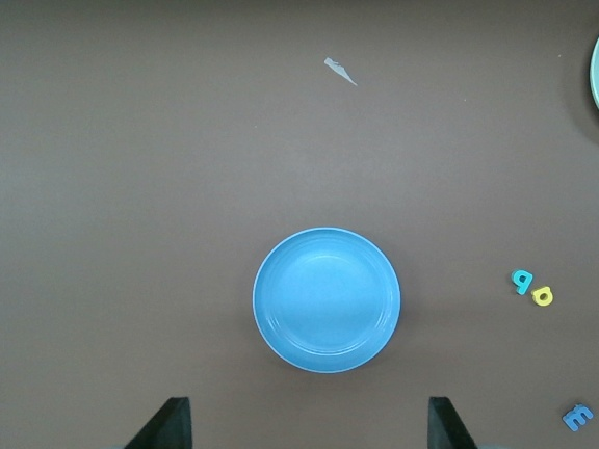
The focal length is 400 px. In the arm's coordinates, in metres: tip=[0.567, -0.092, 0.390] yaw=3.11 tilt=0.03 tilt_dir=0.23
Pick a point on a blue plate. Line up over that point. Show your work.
Blue plate: at (327, 288)
Going straight down, the gripper lands at: (336, 272)
Gap right in the image ≈ -0.014 m
Gap up in the image ≈ -0.022 m
Image right, in the arm's axes = (cos(yaw), sin(yaw)) = (cos(3.11), sin(3.11)) = (-1.000, 0.032)
Image up, in the arm's axes = (-sin(yaw), cos(yaw)) = (-0.032, -1.000)
Move = gap right × image right + gap up × image up = -0.014 × (-1.000, 0.032) + (-0.022) × (-0.032, -1.000) = (0.015, 0.022) m
Goal = tip + move = (0.567, -0.092) + (0.015, 0.022) = (0.582, -0.070) m
Length of the move = √(0.015² + 0.022²) = 0.027 m
Lined up already (within 0.02 m)? 0.027 ≥ 0.02, so no
